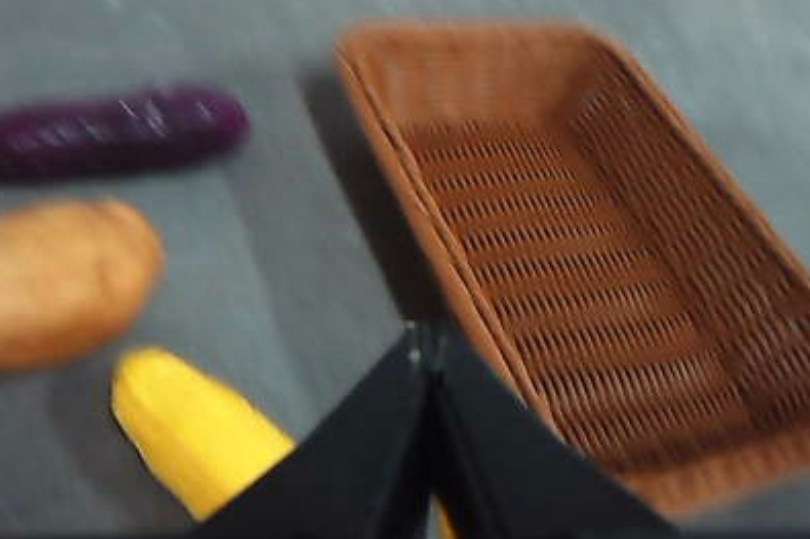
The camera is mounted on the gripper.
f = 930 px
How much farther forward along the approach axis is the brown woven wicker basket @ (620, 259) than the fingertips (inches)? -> 14.1 in
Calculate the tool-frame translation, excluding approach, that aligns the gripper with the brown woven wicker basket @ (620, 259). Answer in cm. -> Right: 10.7 cm; down: 16.0 cm
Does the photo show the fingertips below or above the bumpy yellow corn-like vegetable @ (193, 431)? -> Above
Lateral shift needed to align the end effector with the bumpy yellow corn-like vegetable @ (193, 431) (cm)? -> Left: 8.5 cm
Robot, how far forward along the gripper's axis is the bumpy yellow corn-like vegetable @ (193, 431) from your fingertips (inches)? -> 6.5 in
